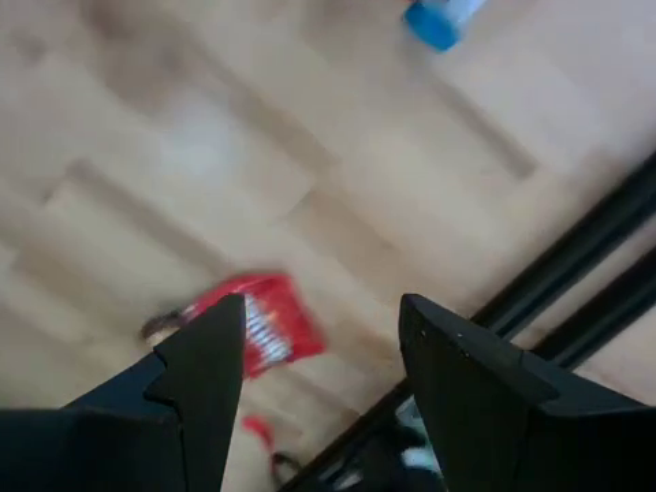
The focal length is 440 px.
Looking at this photo, what's the depth of the red candy at column 267, row 328?
The camera is separated from the red candy at column 267, row 328 by 12.2 inches.

Please tell me the depth of the spot at pixel column 377, row 325 as seen from the camera.
Along the camera's viewing axis, the spot at pixel column 377, row 325 is 12.8 inches out.

What distance separates the spot at pixel column 269, row 294 from the camera?
The camera is separated from the spot at pixel column 269, row 294 by 12.0 inches.

Which is further off, the spot at pixel column 514, row 271 or the spot at pixel column 237, row 107?
Comparing the spot at pixel column 237, row 107 and the spot at pixel column 514, row 271, the more distant object is the spot at pixel column 514, row 271.

How far away does the spot at pixel column 431, row 455 sit from the point where this was shot?
From the lens, the spot at pixel column 431, row 455 is about 12.7 inches away.

